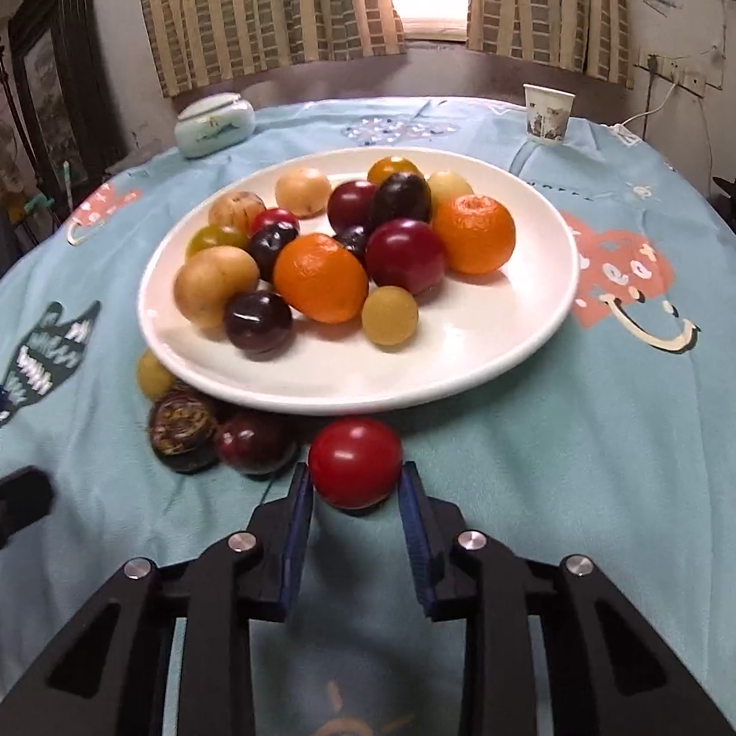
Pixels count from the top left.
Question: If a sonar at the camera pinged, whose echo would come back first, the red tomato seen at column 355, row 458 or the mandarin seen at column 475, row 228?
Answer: The red tomato.

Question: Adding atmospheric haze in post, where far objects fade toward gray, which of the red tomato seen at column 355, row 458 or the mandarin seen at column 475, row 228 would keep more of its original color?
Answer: The red tomato.

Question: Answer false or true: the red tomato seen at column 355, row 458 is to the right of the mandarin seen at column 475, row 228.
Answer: False.

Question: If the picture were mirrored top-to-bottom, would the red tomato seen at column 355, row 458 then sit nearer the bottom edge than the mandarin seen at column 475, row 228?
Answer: No.

